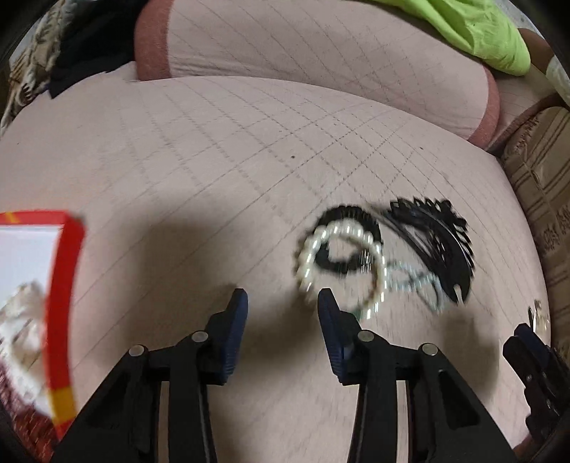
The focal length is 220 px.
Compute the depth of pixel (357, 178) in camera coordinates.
186 millimetres
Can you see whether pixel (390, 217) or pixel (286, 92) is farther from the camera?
pixel (286, 92)
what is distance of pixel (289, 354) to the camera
121 millimetres
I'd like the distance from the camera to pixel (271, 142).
188 millimetres
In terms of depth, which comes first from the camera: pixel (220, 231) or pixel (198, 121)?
pixel (220, 231)
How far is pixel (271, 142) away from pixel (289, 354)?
173 millimetres
